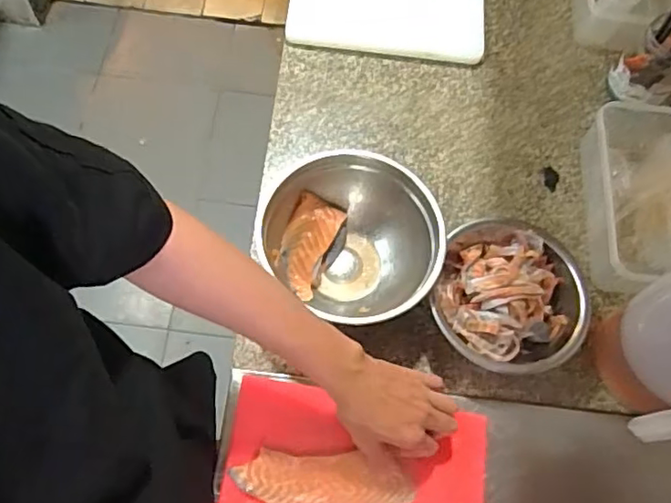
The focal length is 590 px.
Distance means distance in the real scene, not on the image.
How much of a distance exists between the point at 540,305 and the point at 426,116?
33.2 centimetres

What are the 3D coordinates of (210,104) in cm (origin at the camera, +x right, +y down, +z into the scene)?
(-43.5, -50.9, 200.0)

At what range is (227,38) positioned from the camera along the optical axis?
2106 millimetres

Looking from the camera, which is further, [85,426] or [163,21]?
[163,21]

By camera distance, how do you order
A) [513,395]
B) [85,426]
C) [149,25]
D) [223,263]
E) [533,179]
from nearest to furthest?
1. [85,426]
2. [223,263]
3. [513,395]
4. [533,179]
5. [149,25]

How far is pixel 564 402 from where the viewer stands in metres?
0.721

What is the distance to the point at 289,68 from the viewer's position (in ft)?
2.916

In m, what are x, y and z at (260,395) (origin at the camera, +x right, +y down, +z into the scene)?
(-0.087, 0.164, 0.670)

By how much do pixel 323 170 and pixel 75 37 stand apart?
5.831 feet

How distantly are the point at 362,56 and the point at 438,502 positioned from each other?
2.088 feet

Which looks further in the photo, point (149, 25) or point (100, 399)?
point (149, 25)

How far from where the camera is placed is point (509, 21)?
967 mm

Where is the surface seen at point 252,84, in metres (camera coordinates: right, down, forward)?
(-0.286, -0.574, 1.993)

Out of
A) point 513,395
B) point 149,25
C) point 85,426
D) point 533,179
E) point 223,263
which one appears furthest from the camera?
point 149,25

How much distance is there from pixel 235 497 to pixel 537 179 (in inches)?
22.89

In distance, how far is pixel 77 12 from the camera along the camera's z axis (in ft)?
6.918

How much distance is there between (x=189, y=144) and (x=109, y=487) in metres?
1.686

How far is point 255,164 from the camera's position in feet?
6.346

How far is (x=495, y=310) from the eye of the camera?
698mm

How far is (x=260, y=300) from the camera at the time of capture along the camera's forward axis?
53.0 centimetres

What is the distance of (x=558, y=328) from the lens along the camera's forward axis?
0.722 meters

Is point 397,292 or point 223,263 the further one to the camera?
point 397,292

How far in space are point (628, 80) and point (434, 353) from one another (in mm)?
506
